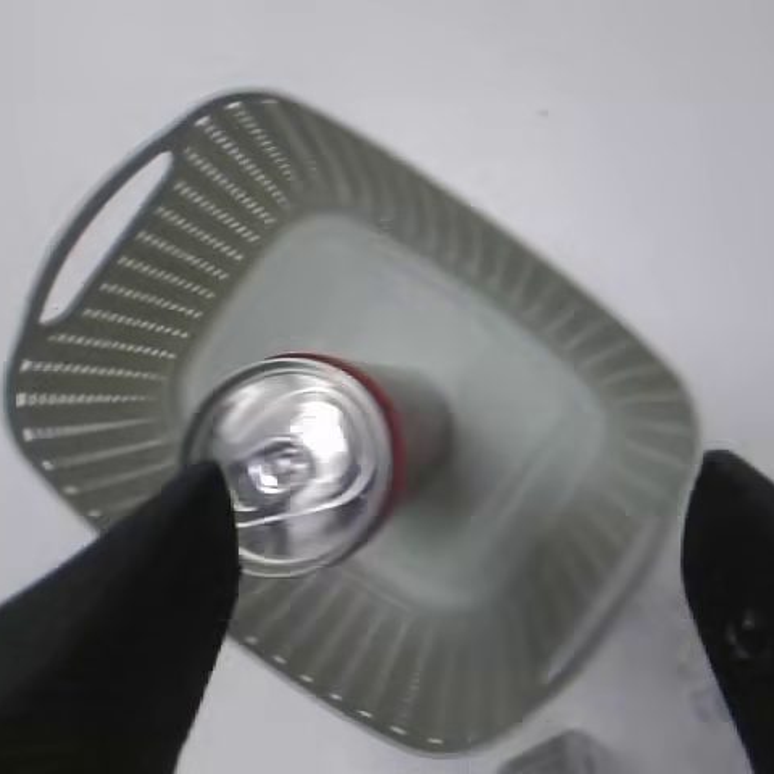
<question>Is 0.4 m more than the distance from the fingertips to the basket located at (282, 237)?
a) No
b) Yes</question>
<answer>b</answer>
